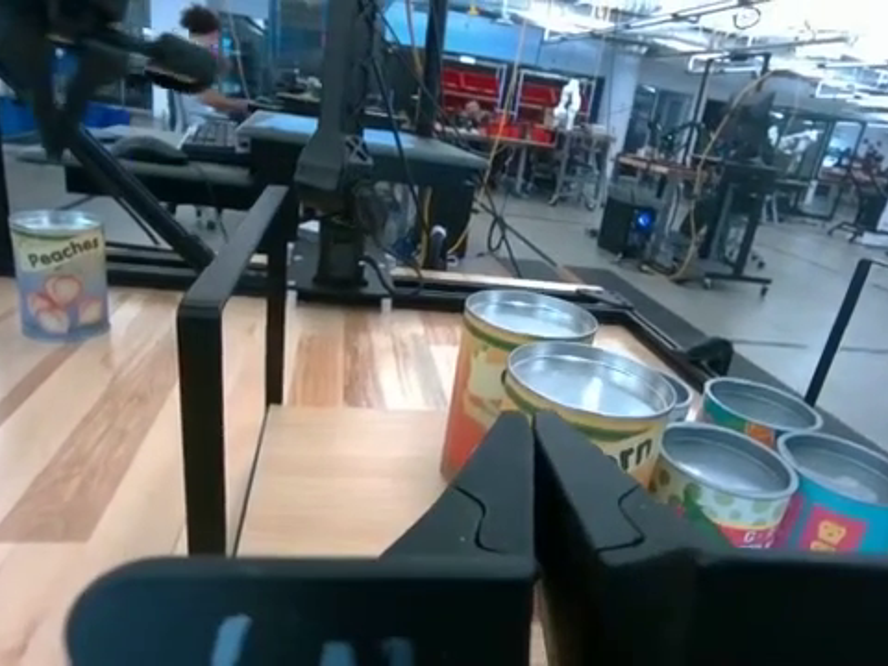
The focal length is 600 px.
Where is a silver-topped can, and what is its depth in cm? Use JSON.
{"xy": [572, 380], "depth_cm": 24.2}
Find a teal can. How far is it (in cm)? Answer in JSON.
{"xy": [748, 407], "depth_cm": 35.2}
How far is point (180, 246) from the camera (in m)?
0.659
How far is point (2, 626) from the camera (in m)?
0.264
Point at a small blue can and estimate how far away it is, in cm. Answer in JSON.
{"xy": [855, 505], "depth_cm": 26.9}
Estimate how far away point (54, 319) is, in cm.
51.4
